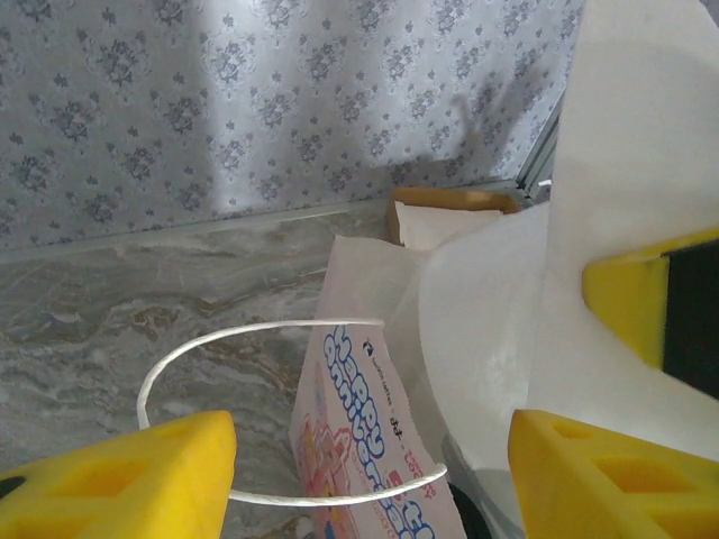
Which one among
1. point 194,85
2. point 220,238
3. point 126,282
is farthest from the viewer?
point 220,238

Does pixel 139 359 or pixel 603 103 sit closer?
pixel 603 103

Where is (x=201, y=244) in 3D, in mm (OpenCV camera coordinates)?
(-231, -37, 621)

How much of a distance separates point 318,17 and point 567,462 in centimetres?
56.4

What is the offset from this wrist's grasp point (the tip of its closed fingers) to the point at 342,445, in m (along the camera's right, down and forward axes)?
(-0.015, 0.070, 0.172)

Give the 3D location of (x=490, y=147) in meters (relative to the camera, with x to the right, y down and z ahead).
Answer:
(0.234, -0.229, 0.822)

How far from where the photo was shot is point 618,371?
0.490 ft

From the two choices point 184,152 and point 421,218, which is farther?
point 421,218

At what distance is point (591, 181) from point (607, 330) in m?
0.052

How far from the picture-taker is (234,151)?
0.604 m

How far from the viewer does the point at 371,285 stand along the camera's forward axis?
23.9 cm

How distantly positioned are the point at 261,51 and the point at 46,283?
384mm

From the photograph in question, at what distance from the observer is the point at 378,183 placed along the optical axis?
76.9 cm

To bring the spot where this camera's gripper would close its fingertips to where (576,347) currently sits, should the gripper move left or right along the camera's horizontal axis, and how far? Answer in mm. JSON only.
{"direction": "right", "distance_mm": 74}

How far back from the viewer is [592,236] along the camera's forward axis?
0.501ft

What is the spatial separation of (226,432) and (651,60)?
166 millimetres

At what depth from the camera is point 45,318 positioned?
1.654 ft

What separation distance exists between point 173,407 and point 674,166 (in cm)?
48.1

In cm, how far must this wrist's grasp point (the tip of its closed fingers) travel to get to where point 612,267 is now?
9.6

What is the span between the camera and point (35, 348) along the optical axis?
47.8 cm

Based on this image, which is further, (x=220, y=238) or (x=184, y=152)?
(x=220, y=238)

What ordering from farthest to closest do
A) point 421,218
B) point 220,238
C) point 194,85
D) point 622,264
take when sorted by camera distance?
point 421,218, point 220,238, point 194,85, point 622,264

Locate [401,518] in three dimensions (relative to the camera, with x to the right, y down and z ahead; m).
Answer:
(0.018, 0.120, 0.212)

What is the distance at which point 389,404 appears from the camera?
0.213 metres

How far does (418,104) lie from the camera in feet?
2.223

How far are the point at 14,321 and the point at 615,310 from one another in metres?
0.596

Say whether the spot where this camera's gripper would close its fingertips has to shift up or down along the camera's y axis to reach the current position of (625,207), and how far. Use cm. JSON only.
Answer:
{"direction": "up", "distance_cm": 5.6}
